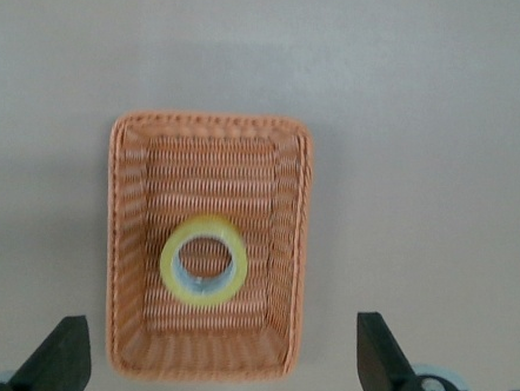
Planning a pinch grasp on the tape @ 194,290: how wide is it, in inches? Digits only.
4.3
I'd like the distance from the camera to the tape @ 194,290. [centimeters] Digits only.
59.7
